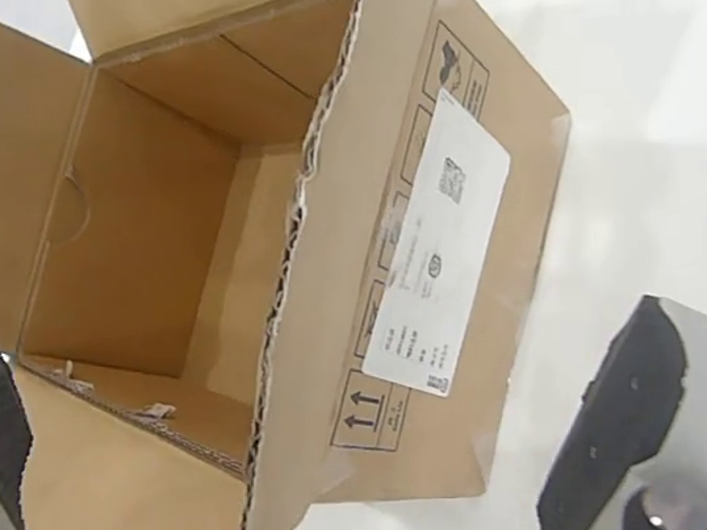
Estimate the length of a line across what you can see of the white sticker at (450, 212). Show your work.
Actual size: about 12.4 cm
Endpoints: (404, 384), (476, 119)
Size in pixels = sqrt((476 - 404)^2 + (384 - 119)^2) = 275 px
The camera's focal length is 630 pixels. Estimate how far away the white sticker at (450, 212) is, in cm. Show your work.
Depth = focal length * actual size / size in pixels = 630 * 12.4 / 275 = 28.4 cm
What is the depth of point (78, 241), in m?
0.481
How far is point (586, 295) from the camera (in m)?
0.346
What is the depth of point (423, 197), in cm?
26.3
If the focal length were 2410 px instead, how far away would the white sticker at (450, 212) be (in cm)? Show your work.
Depth = focal length * actual size / size in pixels = 2410 * 12.4 / 275 = 108.7 cm
